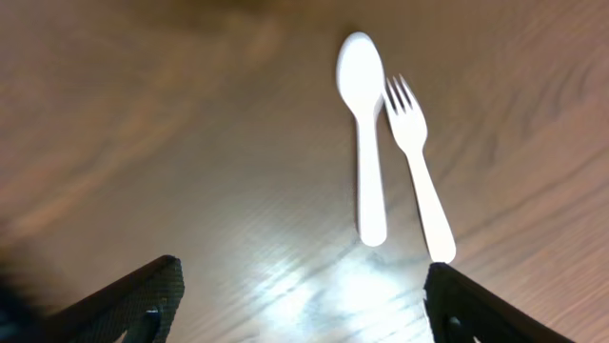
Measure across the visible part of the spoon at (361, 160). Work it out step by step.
True size ≈ 16.1 cm
Edges: (359, 32), (363, 243)
Size in pixels = √((363 - 359)² + (243 - 32)²) = 211 px
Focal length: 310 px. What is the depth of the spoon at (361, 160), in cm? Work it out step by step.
Depth = focal length · true size / size in pixels = 310 · 16.1 / 211 = 23.7 cm
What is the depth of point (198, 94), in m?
0.223
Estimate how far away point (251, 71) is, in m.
0.223
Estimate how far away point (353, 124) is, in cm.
23.4
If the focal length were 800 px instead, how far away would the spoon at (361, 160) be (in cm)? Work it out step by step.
Depth = focal length · true size / size in pixels = 800 · 16.1 / 211 = 61.0 cm
